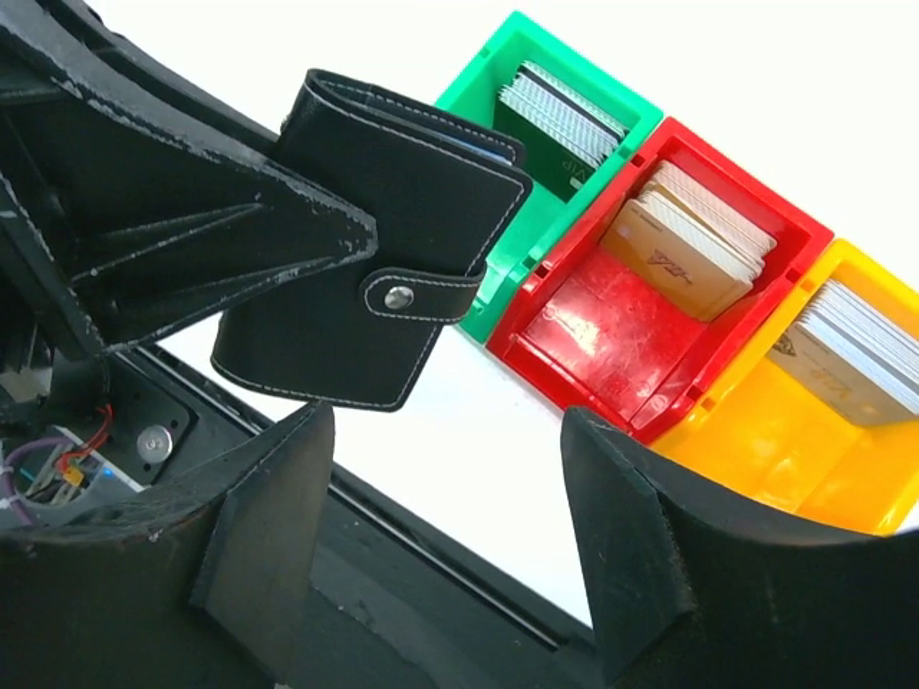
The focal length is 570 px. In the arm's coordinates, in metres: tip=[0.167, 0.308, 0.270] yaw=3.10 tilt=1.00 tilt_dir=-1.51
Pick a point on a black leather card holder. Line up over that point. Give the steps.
Black leather card holder: pixel (381, 244)
Going straight down, the gripper lands at: (508, 414)
Gap right in the image ≈ -0.023 m
Gap up in the image ≈ 0.052 m
Image right, in the arm's axes = (cos(yaw), sin(yaw)) = (cos(3.10), sin(3.10)) = (-0.999, 0.042)
Image up, in the arm's axes = (-sin(yaw), cos(yaw)) = (-0.042, -0.999)
Move = gap right × image right + gap up × image up = -0.023 × (-0.999, 0.042) + 0.052 × (-0.042, -0.999) = (0.021, -0.053) m
Goal = tip + move = (0.167, 0.308) + (0.021, -0.053) = (0.188, 0.255) m
Distance to move = √(0.021² + (-0.053)²) = 0.057 m
Lined up before moving (within 0.02 m)? 0.057 ≥ 0.02, so no
